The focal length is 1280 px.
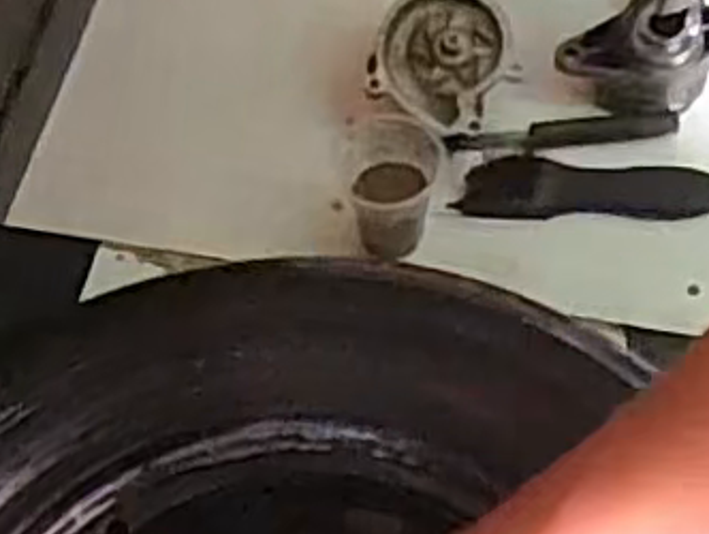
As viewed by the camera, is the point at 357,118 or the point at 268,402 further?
the point at 357,118

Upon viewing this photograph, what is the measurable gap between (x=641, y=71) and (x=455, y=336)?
328 millimetres

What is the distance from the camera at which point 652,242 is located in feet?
2.822

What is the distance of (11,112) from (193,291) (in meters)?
0.290

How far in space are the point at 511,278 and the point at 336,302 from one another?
0.781ft

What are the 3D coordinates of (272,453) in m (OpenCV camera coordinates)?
(-0.043, 0.098, 0.679)

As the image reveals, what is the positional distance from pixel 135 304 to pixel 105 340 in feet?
0.088

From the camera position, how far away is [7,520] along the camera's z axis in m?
0.624

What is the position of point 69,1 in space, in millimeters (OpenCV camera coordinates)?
(-192, -180, 882)

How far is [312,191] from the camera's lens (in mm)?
901

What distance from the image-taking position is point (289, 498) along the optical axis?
0.676m

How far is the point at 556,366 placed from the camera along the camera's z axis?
24.84 inches

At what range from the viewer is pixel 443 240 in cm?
86.1

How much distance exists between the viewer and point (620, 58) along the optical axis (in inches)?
34.46

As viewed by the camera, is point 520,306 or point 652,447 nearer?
point 652,447

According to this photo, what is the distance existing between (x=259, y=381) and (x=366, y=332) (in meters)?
0.058

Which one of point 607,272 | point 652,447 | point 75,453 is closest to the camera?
point 652,447

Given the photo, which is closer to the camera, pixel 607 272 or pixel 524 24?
pixel 607 272

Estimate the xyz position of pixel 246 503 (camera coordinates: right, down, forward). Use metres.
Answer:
(-0.056, 0.123, 0.675)

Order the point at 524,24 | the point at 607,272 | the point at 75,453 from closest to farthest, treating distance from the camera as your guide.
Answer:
the point at 75,453 → the point at 607,272 → the point at 524,24

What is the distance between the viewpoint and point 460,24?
0.874 m

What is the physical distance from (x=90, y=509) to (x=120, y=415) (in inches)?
2.25

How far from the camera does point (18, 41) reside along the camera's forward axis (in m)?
0.878
